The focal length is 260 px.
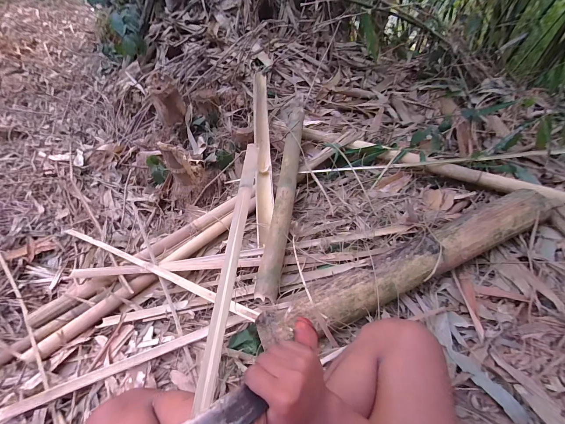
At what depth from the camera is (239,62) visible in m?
1.388

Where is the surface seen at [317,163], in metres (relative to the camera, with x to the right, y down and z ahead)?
(0.140, -0.194, 1.018)

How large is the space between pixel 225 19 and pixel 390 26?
4.631ft

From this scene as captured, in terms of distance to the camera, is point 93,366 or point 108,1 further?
point 108,1

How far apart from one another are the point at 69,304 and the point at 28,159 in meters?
1.080

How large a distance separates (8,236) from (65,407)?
771mm

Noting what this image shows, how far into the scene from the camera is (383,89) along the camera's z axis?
1.412m

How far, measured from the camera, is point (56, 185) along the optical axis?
1.199 metres

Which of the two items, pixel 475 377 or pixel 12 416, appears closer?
pixel 475 377

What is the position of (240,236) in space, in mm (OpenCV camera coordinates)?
(-58, 34, 356)

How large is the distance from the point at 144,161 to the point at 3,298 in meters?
0.684

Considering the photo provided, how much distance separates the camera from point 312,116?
124.1cm

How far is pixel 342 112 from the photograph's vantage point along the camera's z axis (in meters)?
1.259

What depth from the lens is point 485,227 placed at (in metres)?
0.691

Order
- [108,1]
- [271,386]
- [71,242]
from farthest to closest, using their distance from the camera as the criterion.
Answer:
[108,1] > [71,242] > [271,386]

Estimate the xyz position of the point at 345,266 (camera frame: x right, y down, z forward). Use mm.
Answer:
(179, 154, 730)

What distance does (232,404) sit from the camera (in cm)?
26.6

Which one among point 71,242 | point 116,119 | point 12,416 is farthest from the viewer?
point 116,119

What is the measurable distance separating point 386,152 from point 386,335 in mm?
734

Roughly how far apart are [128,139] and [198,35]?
0.759m

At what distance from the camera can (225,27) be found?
1.476m

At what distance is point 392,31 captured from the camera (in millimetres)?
2025

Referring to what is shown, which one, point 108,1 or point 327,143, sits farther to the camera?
point 108,1
